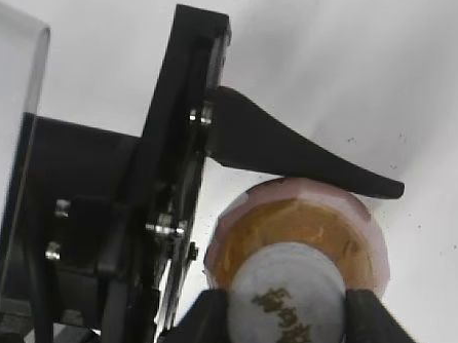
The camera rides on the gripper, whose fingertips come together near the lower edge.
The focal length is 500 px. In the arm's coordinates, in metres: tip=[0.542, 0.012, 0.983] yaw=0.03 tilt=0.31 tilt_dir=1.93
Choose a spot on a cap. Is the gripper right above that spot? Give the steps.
Cap: pixel (285, 314)
Spot straight below the gripper: (288, 330)
Error right in the picture: about 0.000 m
Error up in the picture: about 0.010 m
Picture right, in the arm's axes = (cos(yaw), sin(yaw)) = (cos(0.03), sin(0.03)) = (1.000, 0.030)
Picture up, in the arm's axes = (-sin(yaw), cos(yaw)) = (-0.030, 1.000)
Move = error right * picture right + error up * picture up = 0.000 * (1.000, 0.030) + 0.010 * (-0.030, 1.000) = (0.000, 0.010) m
Target = tip + move = (0.542, 0.012) + (0.000, 0.010) = (0.542, 0.022) m
Distance to move = sqrt(0.000^2 + 0.010^2) = 0.010 m
Lined up (within 0.02 m)? 0.010 < 0.02, so yes
